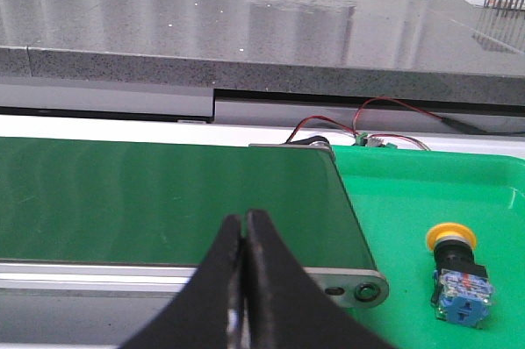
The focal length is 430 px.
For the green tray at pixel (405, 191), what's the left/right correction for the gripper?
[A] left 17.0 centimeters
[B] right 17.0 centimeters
B

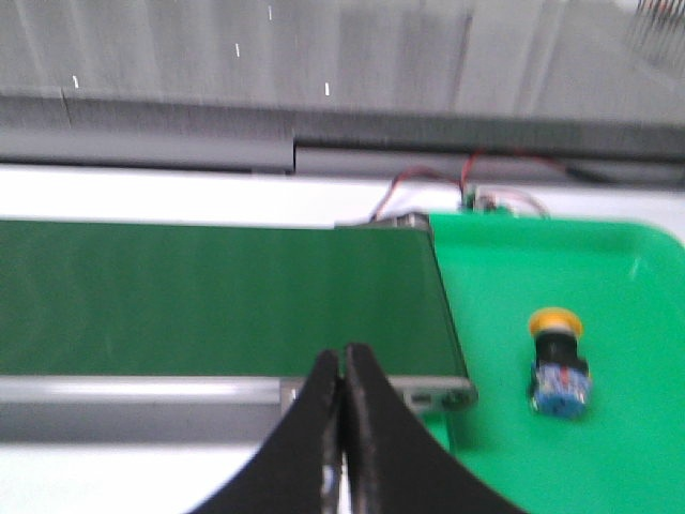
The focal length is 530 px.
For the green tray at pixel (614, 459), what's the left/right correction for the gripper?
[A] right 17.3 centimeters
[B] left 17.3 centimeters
A

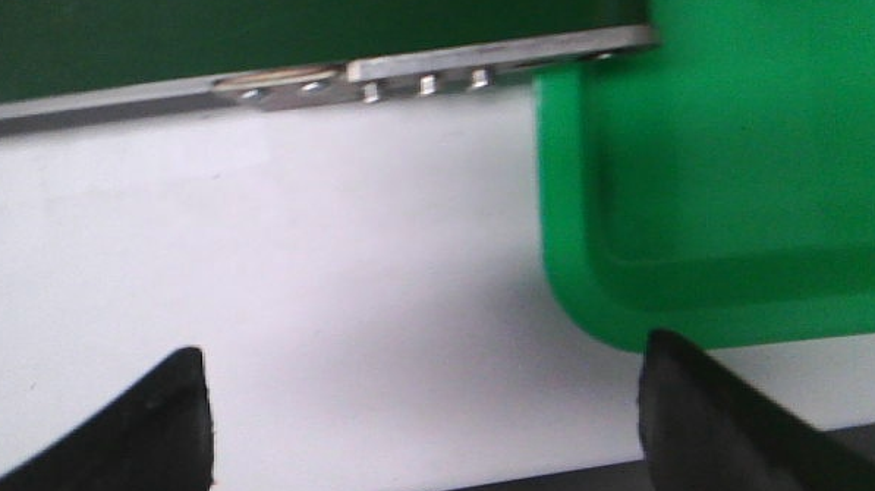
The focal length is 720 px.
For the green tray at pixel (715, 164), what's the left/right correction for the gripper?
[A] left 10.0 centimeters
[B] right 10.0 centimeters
B

